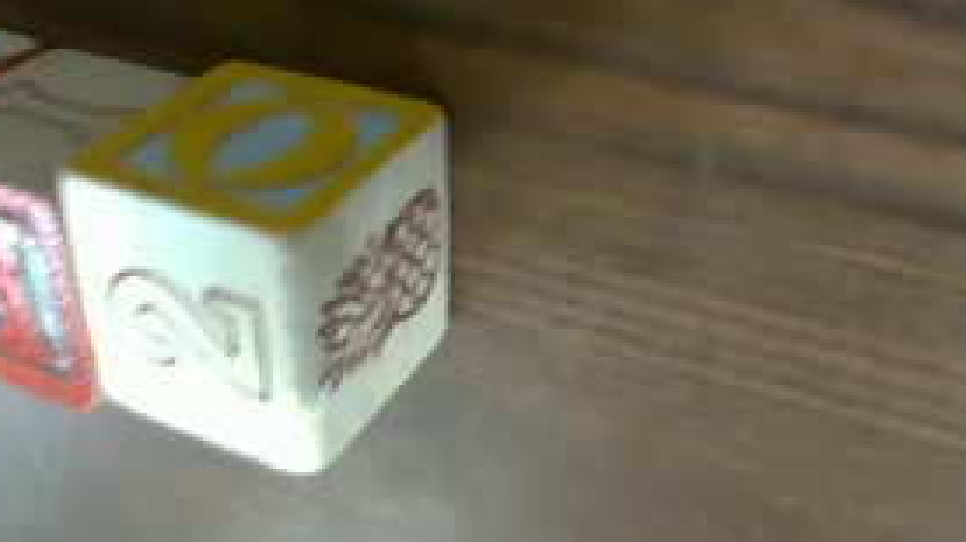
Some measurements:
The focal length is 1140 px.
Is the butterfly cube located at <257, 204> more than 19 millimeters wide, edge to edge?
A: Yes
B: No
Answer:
A: Yes
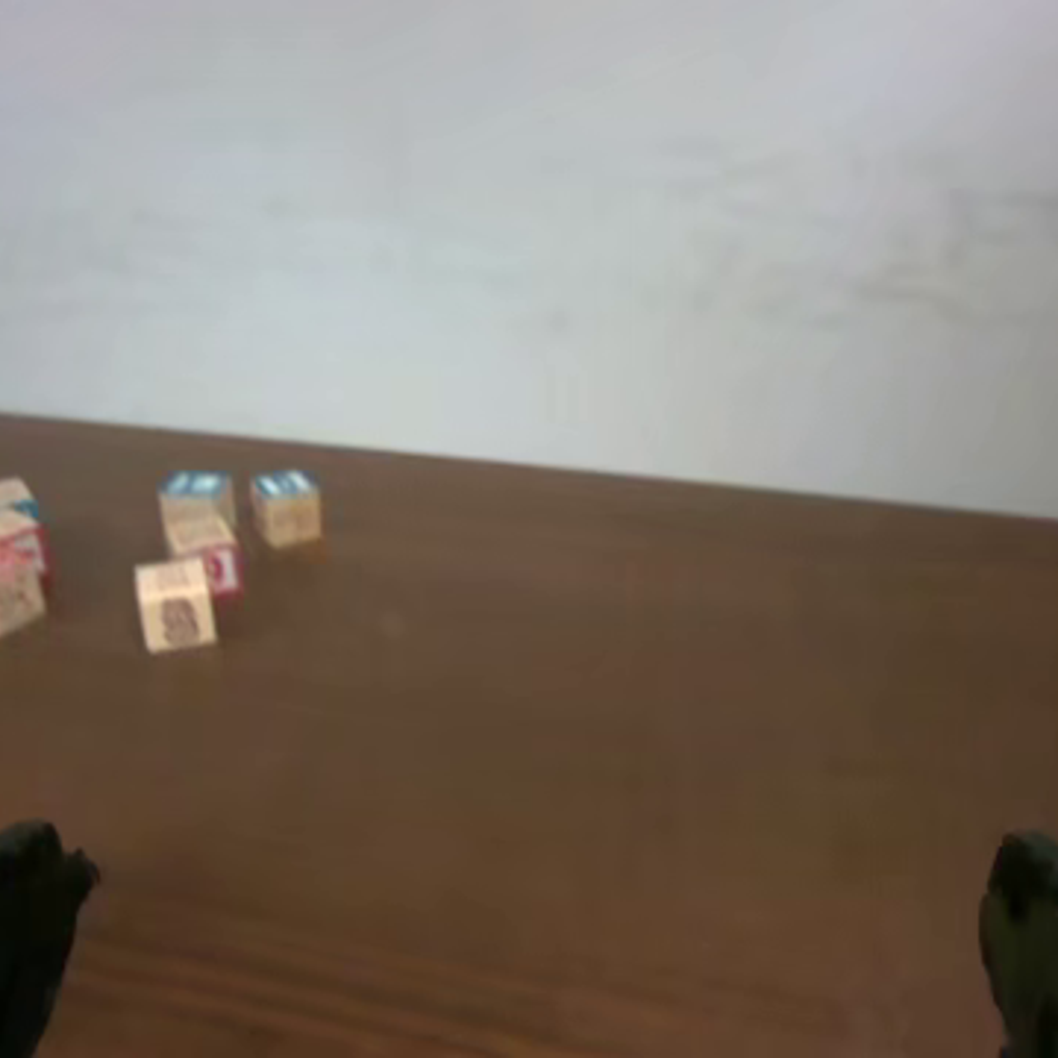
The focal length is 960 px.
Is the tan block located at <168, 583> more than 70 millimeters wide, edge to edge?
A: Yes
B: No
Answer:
B: No
